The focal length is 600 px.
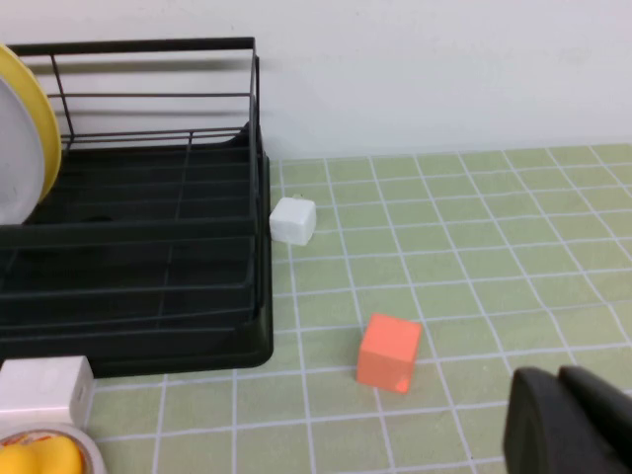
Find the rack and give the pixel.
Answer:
[147,285]

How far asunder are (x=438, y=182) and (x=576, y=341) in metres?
0.235

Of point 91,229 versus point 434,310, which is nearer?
point 91,229

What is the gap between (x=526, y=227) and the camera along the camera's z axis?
57.7cm

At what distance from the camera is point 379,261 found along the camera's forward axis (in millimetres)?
536

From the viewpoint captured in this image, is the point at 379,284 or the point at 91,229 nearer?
the point at 91,229

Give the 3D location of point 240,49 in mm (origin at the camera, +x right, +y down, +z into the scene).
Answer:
(-76, -209, 627)

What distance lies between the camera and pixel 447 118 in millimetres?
686

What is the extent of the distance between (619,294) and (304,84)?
372 millimetres

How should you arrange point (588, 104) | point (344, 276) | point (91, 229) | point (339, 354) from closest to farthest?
point (91, 229)
point (339, 354)
point (344, 276)
point (588, 104)

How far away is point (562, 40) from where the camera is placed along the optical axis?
25.19 inches

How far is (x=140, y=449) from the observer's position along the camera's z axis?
388 mm

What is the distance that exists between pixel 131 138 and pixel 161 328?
1.038ft

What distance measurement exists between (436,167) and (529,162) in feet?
0.344

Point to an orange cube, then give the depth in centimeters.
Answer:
[389,351], 41.1 centimeters

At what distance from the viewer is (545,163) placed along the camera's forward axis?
0.668 meters

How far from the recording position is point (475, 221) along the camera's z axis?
0.583 metres

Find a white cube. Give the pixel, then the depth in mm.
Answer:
(292, 221), 545 mm

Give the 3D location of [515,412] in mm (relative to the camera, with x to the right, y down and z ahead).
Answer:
(38, 30, 113)

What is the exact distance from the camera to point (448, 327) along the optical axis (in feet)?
1.554
